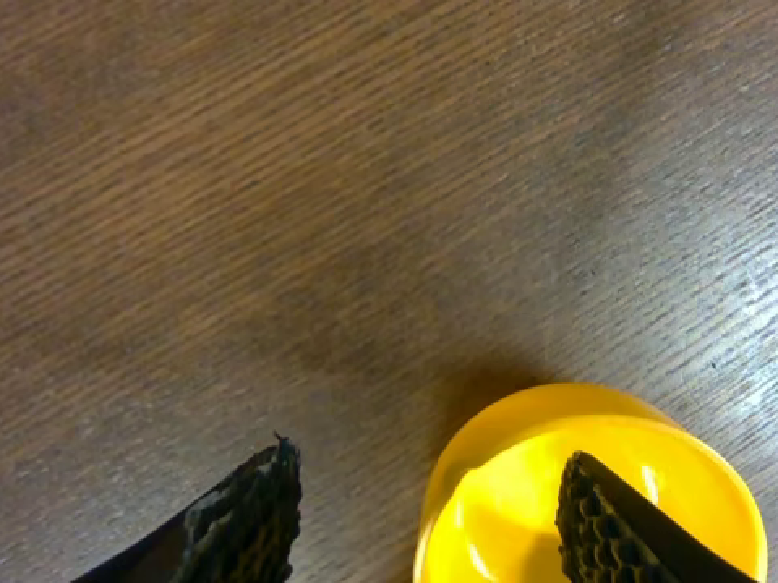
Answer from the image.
Suppose you drive the end effector forward by 2.8cm. Would you still come up short of the yellow scoop? Write 1 for yes and 0 for no. 0
Distance and direction, both horizontal and vertical, from the gripper's aim to the yellow scoop? I need it in cm. Just the number. Use signs: + is right and down. [+1.3, +3.3]
